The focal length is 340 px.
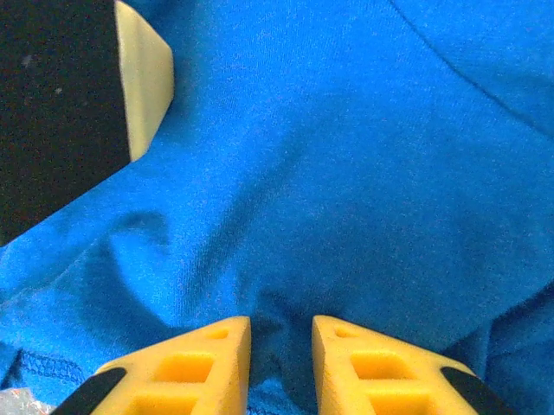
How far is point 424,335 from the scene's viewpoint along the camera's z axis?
8.3 centimetres

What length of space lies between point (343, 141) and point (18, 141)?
7.1 centimetres

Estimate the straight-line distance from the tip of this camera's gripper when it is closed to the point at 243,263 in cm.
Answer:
2.2

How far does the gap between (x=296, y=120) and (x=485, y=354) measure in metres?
0.074

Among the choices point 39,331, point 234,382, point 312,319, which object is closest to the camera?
point 234,382

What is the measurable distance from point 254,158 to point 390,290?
0.163ft

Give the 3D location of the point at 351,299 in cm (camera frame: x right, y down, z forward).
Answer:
(1.9, 2.5, 8.9)

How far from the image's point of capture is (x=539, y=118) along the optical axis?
0.074 meters

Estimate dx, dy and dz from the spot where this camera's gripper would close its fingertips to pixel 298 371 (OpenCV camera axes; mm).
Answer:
(5, 11, 1)

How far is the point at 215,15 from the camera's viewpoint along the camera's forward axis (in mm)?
95

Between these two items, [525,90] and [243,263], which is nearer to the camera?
[525,90]

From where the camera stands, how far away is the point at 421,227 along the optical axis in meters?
0.084

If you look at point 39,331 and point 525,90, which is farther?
point 39,331

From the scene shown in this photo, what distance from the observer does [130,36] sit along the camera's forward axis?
0.246 ft

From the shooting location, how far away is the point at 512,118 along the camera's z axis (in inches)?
3.03

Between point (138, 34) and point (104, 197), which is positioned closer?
point (138, 34)

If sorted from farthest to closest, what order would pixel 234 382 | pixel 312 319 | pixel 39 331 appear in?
pixel 39 331 → pixel 312 319 → pixel 234 382

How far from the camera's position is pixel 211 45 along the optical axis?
9.7 cm

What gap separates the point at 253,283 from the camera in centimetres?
9.6

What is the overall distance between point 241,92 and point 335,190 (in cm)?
3.8

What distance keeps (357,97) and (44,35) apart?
6.9 centimetres

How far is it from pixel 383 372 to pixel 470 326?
0.084 ft

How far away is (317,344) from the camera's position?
0.270 ft

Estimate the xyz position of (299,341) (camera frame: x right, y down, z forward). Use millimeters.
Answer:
(5, 38, 94)

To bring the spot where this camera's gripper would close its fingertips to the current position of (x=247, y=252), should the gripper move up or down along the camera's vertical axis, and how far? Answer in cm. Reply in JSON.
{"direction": "up", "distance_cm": 2.2}

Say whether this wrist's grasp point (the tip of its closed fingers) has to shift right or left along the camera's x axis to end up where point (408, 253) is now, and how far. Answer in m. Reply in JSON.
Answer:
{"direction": "right", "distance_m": 0.032}

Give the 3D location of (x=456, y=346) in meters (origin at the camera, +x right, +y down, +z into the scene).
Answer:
(0.042, 0.034, 0.081)
